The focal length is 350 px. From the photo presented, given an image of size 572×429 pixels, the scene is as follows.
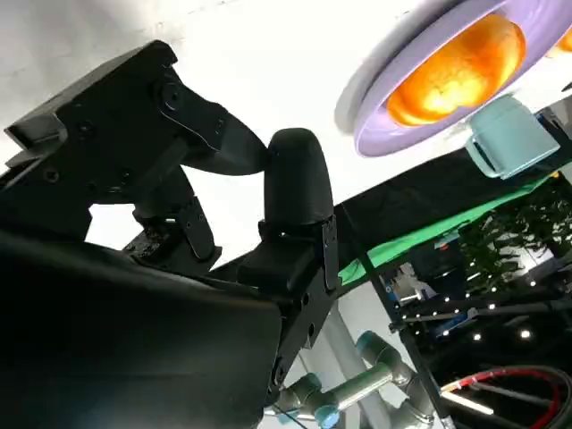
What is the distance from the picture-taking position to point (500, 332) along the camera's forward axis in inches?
171.06

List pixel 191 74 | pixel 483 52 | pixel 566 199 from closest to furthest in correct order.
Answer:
pixel 191 74 < pixel 483 52 < pixel 566 199

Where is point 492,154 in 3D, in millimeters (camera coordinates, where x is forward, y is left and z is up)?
(479, -285, 88)

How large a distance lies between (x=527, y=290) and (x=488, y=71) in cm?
498.9

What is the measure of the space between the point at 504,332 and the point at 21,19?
17.268ft

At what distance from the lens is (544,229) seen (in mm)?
3748

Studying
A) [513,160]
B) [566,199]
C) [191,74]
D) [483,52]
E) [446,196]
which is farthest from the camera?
[566,199]

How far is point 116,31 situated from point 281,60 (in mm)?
93

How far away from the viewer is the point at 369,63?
24.2 cm

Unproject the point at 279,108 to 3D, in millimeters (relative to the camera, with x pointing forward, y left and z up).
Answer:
(249, 5, 78)

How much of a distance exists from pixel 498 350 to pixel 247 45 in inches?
205.22

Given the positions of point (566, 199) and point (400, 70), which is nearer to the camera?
point (400, 70)

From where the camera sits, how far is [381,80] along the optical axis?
0.247m

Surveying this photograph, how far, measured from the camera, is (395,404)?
5.111 feet

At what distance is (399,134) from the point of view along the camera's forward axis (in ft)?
1.207

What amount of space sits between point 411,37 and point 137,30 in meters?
0.174

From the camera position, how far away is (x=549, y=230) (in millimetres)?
3738

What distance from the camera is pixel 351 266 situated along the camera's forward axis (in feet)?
2.931

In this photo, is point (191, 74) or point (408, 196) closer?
point (191, 74)

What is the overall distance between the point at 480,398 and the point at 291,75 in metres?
5.241

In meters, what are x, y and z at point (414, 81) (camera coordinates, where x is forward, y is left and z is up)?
(0.255, -0.094, 0.100)

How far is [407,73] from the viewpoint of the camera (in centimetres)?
22.4

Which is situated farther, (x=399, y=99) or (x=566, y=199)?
(x=566, y=199)
